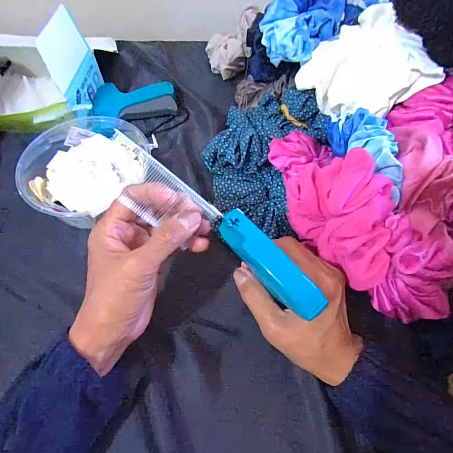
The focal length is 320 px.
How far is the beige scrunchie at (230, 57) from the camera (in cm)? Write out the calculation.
Opposite edges: (227, 35), (227, 80)
True size ≈ 7.3 cm
Apparent size = 80 - 35 = 45 px
Distance = focal length * true size / apparent size = 320 * 7.3 / 45 = 51.9 cm
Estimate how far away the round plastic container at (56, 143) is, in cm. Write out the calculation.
Opposite edges: (118, 118), (44, 214)
True size ≈ 14.8 cm
Apparent size = sqrt((118 - 44)^2 + (214 - 118)^2) = 121 px
Distance = focal length * true size / apparent size = 320 * 14.8 / 121 = 39.1 cm
